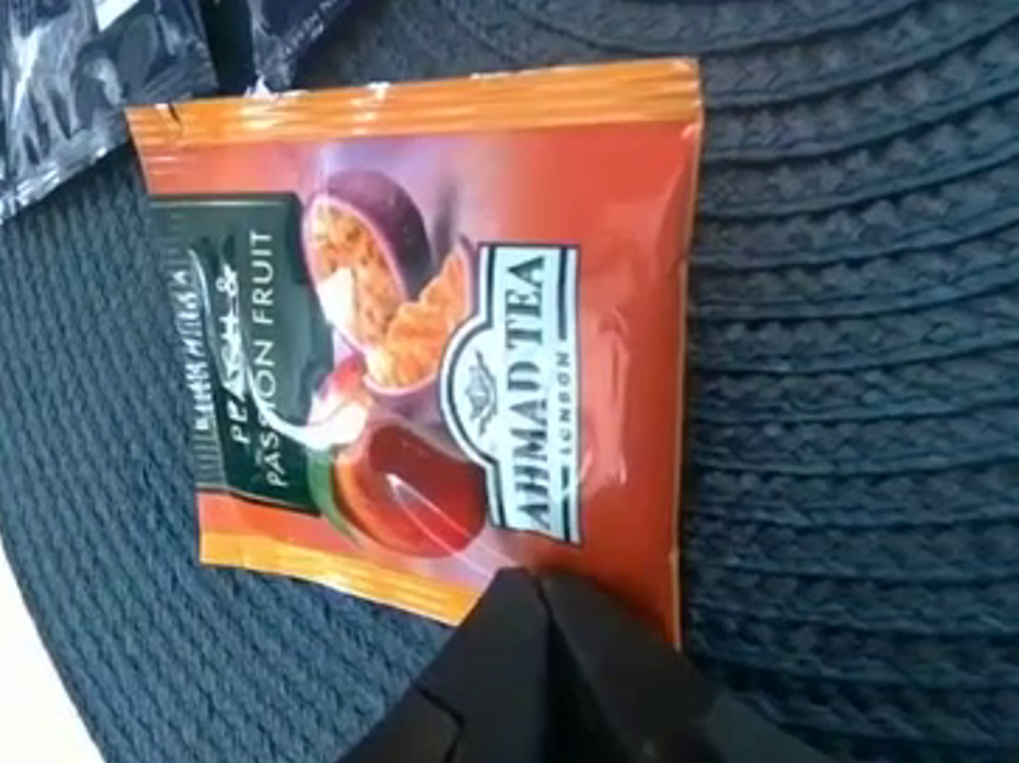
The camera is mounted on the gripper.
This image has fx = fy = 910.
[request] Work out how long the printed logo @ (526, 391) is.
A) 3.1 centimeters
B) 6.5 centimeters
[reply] A
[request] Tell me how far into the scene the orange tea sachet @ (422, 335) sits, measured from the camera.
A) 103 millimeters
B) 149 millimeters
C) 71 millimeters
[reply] A
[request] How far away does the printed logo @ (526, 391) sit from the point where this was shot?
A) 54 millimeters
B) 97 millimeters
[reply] B
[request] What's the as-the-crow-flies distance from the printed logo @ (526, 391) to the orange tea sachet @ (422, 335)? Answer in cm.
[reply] 1.5 centimeters.
